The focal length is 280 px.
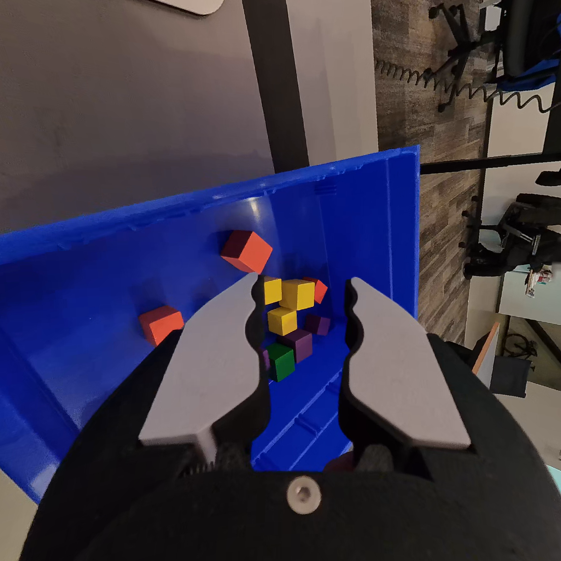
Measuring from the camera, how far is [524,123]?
10.148 ft

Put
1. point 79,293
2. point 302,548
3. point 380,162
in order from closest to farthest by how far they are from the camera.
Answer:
1. point 302,548
2. point 79,293
3. point 380,162

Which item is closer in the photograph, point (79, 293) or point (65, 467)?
point (65, 467)

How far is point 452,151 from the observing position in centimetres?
277.8

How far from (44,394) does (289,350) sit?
0.173 metres

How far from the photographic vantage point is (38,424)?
5.41 inches

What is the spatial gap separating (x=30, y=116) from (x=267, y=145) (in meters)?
0.152

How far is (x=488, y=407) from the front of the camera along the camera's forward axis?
2.51 inches

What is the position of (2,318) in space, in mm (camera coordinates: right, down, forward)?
(-137, 20, 155)

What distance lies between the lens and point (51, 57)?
6.17 inches

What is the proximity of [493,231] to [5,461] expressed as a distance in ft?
15.291

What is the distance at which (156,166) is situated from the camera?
0.195m

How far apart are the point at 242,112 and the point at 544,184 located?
175.7cm

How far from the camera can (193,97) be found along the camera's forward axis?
8.09 inches

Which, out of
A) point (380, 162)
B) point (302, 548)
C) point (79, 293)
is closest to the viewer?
point (302, 548)

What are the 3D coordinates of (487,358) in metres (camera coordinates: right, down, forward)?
(1.490, 0.564, 1.873)

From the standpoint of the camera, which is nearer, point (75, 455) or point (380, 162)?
point (75, 455)

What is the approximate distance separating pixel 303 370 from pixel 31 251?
255mm

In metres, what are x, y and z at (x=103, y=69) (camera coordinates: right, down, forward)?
(-0.094, -0.114, 0.171)

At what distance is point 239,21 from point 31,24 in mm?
130

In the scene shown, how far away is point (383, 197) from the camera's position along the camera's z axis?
25.7 centimetres

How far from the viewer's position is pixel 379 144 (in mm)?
1846
